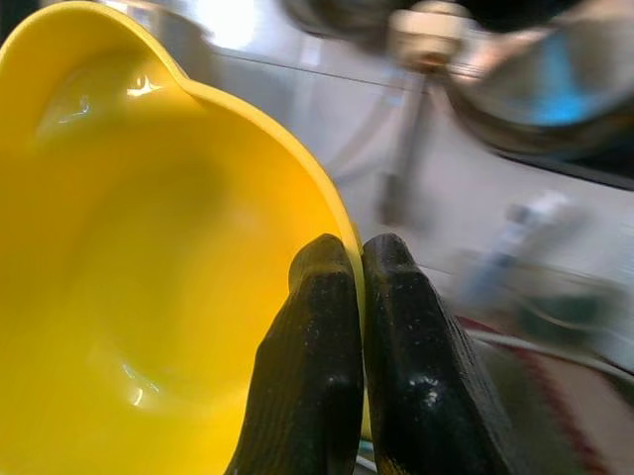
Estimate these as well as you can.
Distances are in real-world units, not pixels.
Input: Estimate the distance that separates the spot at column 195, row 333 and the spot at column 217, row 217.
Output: about 47 millimetres
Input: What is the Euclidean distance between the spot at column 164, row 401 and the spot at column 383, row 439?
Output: about 119 millimetres
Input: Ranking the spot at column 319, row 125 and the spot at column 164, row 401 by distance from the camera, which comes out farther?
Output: the spot at column 319, row 125
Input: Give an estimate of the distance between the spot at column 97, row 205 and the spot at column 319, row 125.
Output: about 452 millimetres
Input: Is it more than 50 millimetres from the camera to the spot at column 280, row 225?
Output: yes
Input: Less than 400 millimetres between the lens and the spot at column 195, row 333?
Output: yes
